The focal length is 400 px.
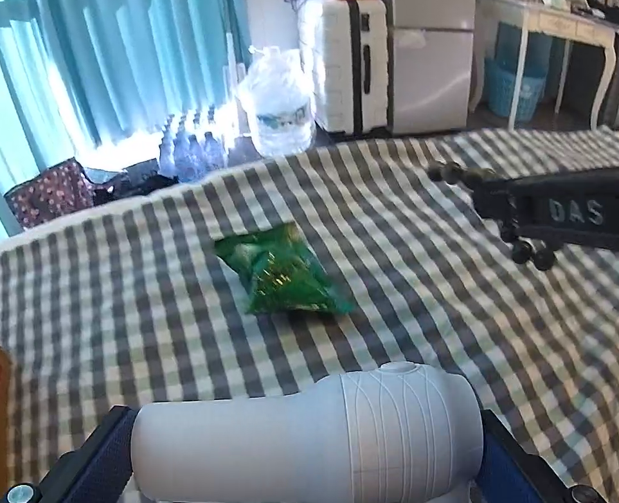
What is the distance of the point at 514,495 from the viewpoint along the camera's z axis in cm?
6.8

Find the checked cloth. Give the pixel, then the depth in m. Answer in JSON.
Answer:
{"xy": [446, 347], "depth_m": 0.220}

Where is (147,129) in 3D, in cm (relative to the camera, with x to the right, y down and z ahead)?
(-80.8, -63.6, 182.5)

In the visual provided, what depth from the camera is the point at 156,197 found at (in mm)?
322

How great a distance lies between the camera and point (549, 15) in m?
1.307

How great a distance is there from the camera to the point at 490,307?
235 mm

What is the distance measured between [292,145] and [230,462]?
158.1 centimetres

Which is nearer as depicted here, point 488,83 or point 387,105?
point 387,105

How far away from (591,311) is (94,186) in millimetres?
1644

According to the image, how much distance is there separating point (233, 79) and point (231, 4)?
0.369 m

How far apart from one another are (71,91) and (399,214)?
1.836m

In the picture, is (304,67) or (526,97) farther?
(526,97)

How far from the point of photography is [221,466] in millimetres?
89

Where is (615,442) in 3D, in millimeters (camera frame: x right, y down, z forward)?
(175, 100, 154)

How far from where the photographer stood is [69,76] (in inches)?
57.63

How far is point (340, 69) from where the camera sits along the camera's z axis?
1415 mm

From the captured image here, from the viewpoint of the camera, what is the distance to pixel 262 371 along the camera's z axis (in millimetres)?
217

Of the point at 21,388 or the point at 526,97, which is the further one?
the point at 526,97
